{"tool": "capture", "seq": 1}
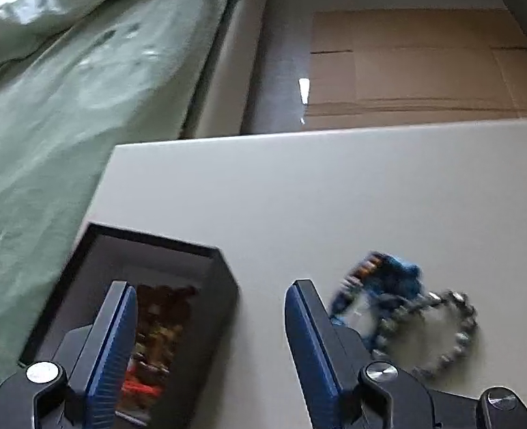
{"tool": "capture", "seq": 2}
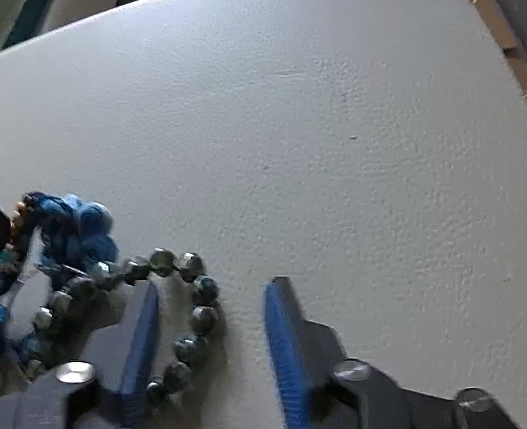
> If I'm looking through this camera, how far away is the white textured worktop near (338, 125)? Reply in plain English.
It's 14.9cm away.
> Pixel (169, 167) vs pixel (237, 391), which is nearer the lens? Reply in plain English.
Pixel (237, 391) is the nearer one.
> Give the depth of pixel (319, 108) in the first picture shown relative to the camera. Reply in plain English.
The camera is 103.0cm from pixel (319, 108) in the first picture shown.
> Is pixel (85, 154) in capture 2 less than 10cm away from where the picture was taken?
no
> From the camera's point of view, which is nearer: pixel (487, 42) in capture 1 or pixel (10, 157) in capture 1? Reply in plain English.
Pixel (10, 157) in capture 1 is the nearer one.
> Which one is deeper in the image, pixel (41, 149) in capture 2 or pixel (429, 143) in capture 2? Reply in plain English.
That would be pixel (41, 149) in capture 2.
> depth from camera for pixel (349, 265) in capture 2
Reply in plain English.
I'd estimate 12.9cm.
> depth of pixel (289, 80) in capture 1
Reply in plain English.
It's about 111.8cm away.
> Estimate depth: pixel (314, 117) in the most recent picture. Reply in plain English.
I'd say 15.2cm.
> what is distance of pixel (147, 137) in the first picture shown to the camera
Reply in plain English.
Somewhere near 48.4cm.
